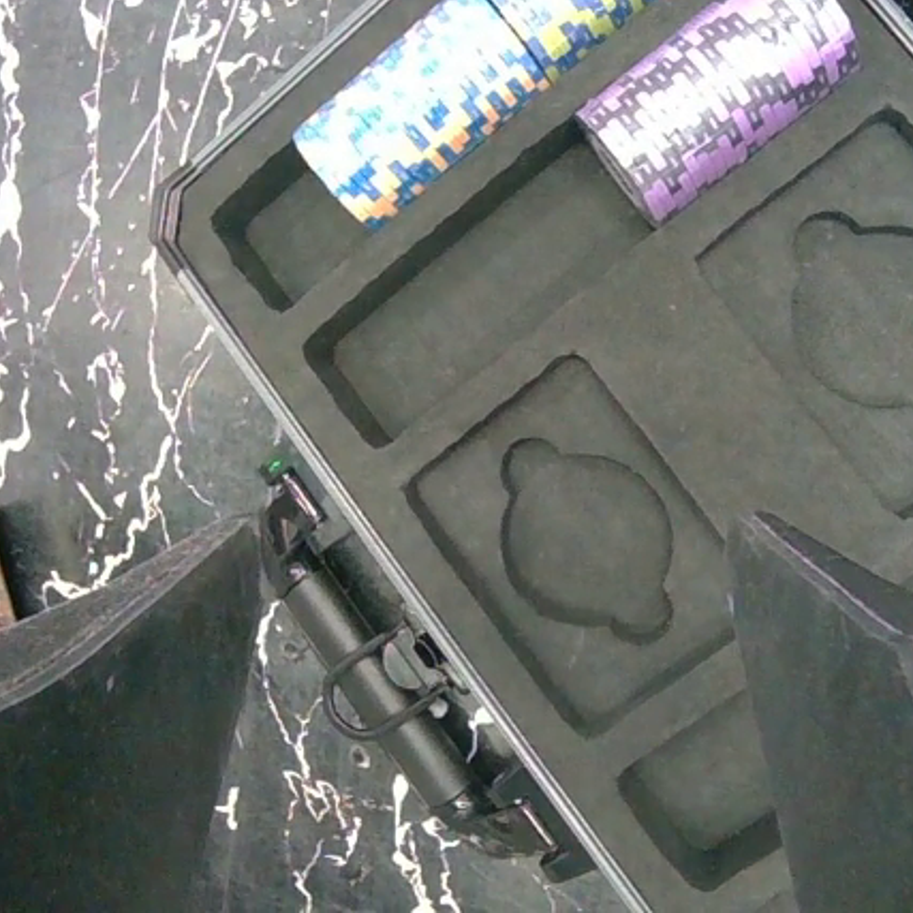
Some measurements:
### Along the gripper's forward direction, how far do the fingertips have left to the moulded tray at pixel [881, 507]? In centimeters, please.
Approx. 5.5cm.

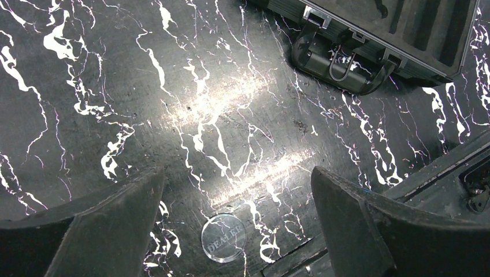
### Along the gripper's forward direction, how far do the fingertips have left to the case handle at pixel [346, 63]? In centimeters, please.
Approx. 23.9cm.

